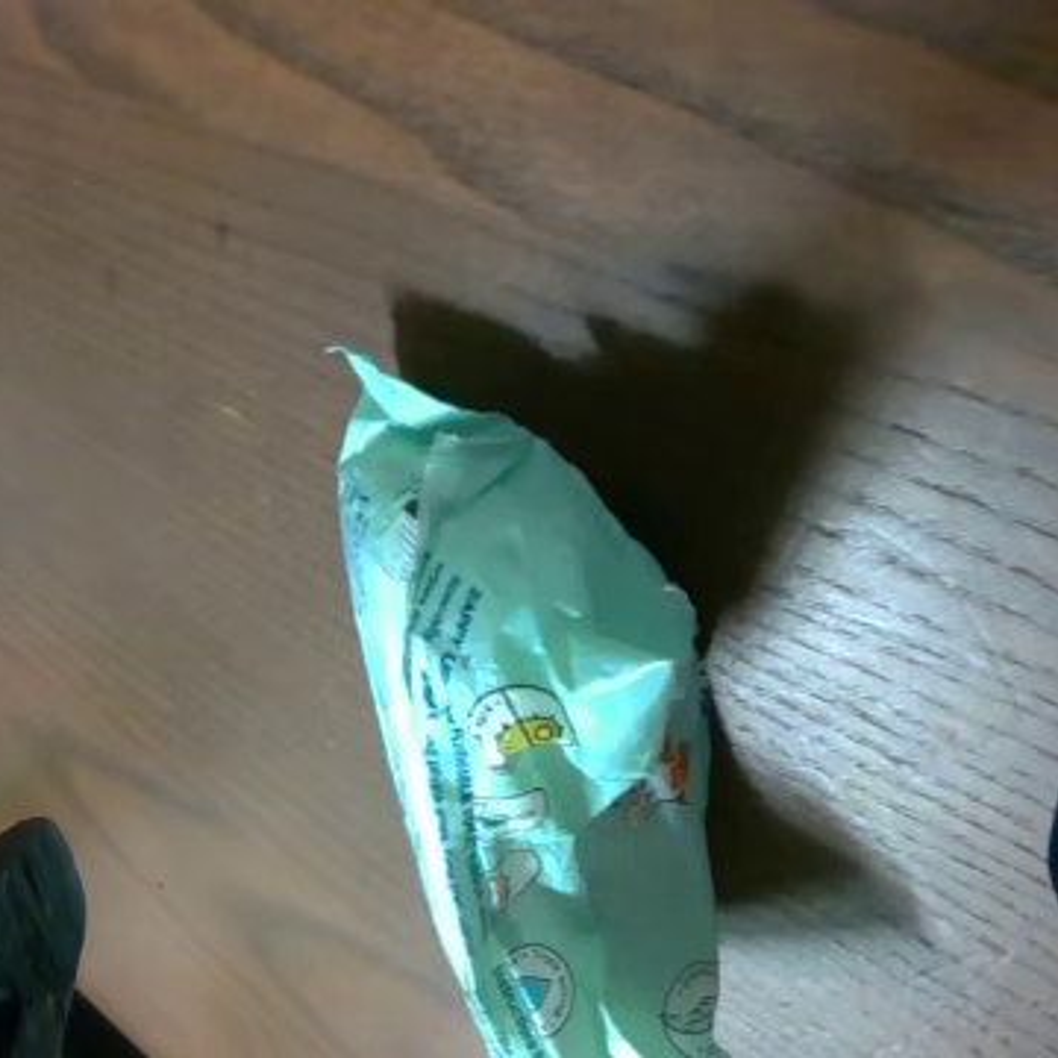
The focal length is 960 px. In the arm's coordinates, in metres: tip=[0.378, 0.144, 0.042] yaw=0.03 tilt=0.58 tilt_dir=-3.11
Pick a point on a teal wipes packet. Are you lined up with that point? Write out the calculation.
Teal wipes packet: at (521, 612)
Going straight down, the gripper lands at: (707, 680)
Gap right in the image ~ -0.019 m
Gap up in the image ~ 0.012 m
Image right, in the arm's axes = (cos(yaw), sin(yaw)) = (cos(0.03), sin(0.03)) = (1.000, 0.030)
Image up, in the arm's axes = (-sin(yaw), cos(yaw)) = (-0.030, 1.000)
Move = gap right * image right + gap up * image up = -0.019 * (1.000, 0.030) + 0.012 * (-0.030, 1.000) = (-0.019, 0.011) m
Target = tip + move = (0.378, 0.144) + (-0.019, 0.011) = (0.359, 0.155) m
Length of the move = sqrt((-0.019)**2 + 0.011**2) = 0.022 m
Lined up (within 0.02 m)? 0.022 >= 0.02, so no
